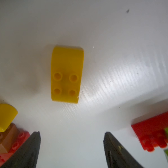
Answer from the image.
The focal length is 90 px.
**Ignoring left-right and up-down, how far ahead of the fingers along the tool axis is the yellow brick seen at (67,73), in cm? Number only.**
3

